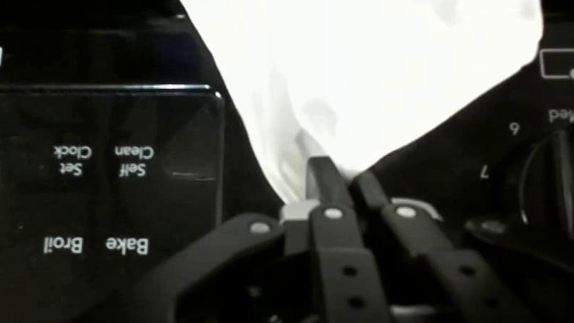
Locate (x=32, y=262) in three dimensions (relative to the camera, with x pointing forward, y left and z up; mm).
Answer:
(181, 90, -36)

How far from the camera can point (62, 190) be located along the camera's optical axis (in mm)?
185

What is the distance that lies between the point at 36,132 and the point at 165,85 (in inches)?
1.99

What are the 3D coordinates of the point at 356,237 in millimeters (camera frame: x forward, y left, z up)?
(120, -15, -17)

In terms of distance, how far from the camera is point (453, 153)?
19.1cm

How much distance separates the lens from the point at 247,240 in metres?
0.117

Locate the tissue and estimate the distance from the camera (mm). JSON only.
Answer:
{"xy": [360, 34], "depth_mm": 170}

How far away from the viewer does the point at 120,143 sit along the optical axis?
18.8cm

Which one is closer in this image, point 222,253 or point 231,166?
point 222,253

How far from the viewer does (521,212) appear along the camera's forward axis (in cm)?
17.2

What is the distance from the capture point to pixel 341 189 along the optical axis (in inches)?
5.75

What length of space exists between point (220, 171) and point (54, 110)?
6.6 cm

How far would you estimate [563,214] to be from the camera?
0.166 metres

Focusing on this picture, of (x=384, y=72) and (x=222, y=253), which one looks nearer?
(x=222, y=253)

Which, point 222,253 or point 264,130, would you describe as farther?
point 264,130

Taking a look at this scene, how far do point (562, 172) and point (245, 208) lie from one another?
0.101 metres

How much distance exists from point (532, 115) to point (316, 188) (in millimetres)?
94

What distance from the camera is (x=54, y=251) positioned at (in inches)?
7.15
